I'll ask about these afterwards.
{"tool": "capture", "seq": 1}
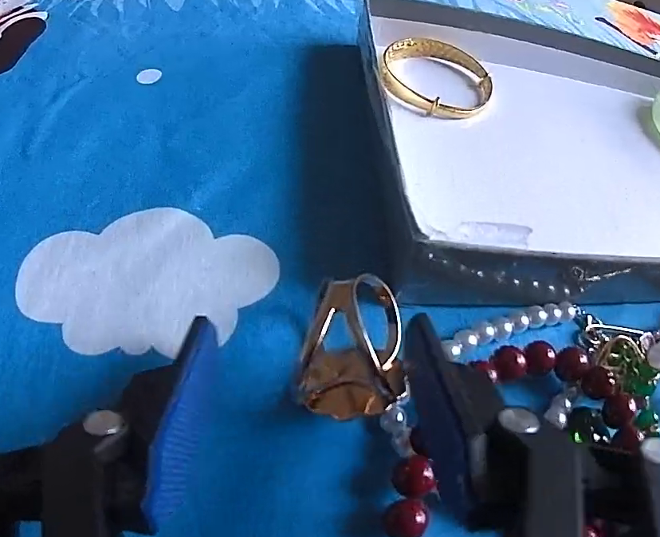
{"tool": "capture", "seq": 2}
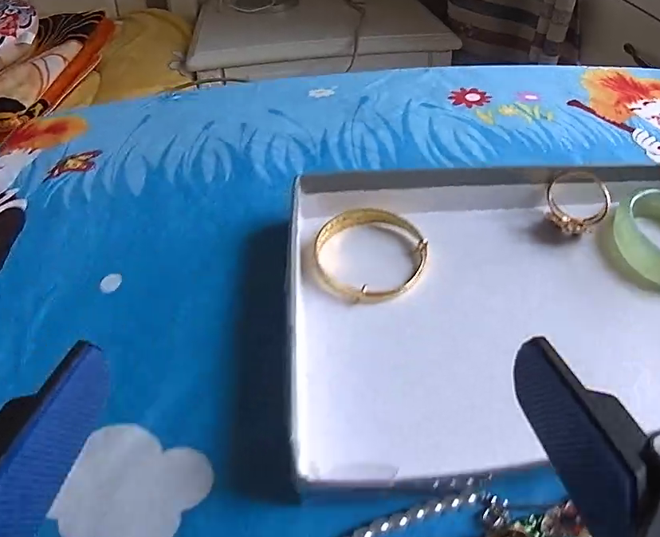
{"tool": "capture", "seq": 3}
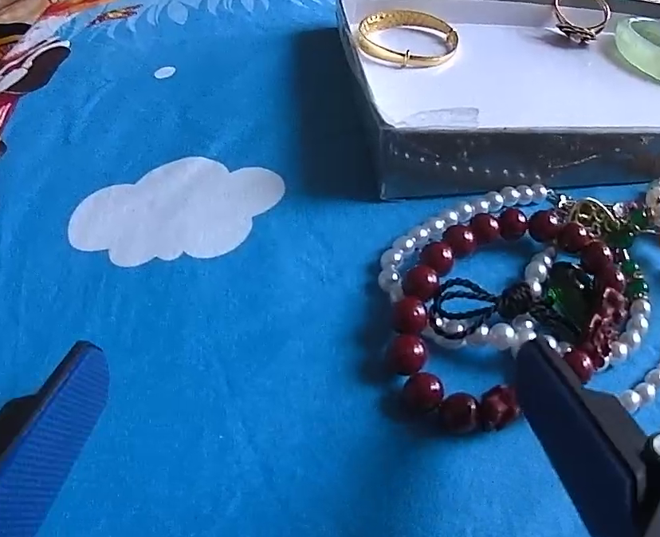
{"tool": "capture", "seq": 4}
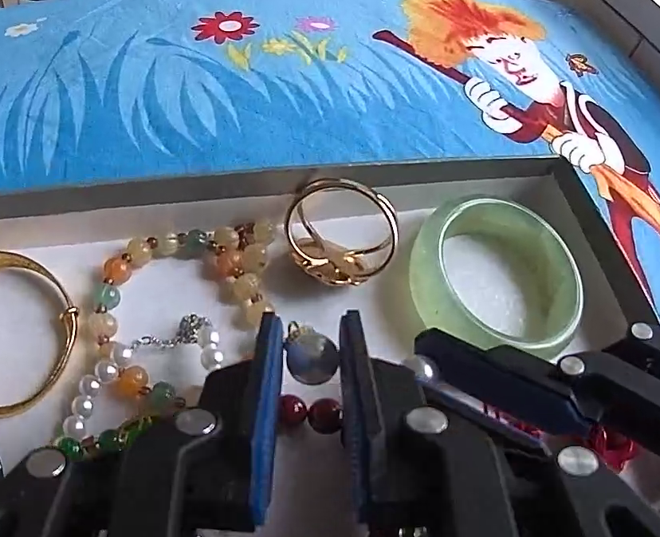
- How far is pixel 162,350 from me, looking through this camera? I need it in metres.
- 0.158 m
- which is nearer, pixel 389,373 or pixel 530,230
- pixel 389,373
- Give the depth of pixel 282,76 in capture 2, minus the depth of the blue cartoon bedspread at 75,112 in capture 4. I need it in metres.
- 0.646 m
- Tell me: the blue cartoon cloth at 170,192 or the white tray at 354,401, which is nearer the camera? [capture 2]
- the white tray
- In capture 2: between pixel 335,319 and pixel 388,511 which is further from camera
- pixel 335,319
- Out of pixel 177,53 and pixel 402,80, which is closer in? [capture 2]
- pixel 402,80
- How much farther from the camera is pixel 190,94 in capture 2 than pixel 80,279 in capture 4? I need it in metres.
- 0.242 m
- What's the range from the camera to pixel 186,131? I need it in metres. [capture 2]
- 0.359 m
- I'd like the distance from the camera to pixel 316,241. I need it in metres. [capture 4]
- 0.183 m
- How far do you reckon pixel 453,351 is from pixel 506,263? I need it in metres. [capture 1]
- 0.031 m
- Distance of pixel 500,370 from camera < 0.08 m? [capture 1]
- nope
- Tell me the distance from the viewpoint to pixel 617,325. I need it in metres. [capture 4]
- 0.196 m
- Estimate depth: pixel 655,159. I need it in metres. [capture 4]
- 0.302 m
